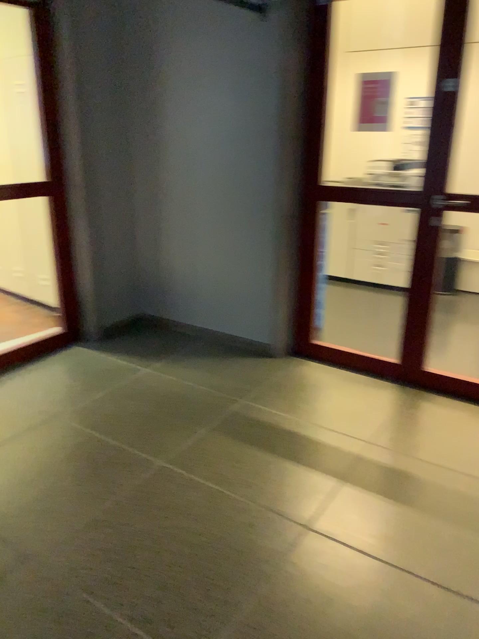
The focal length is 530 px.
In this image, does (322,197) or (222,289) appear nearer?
(322,197)

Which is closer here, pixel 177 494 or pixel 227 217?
pixel 177 494

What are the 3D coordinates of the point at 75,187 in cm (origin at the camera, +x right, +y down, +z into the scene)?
(-104, -80, 337)

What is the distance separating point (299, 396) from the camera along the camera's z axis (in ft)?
9.70

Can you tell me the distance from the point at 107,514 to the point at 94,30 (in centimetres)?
285

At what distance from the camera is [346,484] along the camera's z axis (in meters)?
2.23

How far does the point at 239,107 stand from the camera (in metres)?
3.19

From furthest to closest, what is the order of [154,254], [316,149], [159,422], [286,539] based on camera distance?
[154,254] > [316,149] > [159,422] > [286,539]

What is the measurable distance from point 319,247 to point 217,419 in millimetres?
1246

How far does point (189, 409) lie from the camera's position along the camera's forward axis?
111 inches

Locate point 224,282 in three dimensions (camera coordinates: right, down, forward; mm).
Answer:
(-95, -207, 3611)

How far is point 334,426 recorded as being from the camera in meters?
2.66

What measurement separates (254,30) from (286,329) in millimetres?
1782

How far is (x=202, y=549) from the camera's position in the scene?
187cm

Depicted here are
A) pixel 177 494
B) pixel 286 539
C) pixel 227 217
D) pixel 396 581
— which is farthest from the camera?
pixel 227 217

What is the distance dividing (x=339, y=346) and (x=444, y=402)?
0.71 metres

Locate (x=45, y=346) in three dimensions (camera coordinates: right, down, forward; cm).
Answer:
(-127, 23, 347)

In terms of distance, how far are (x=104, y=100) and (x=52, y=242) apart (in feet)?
3.27

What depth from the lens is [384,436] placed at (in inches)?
101

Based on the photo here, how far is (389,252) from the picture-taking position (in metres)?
4.93

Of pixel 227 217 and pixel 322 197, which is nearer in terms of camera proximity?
pixel 322 197

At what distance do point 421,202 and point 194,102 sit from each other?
156 centimetres

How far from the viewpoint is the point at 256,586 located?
1.72m
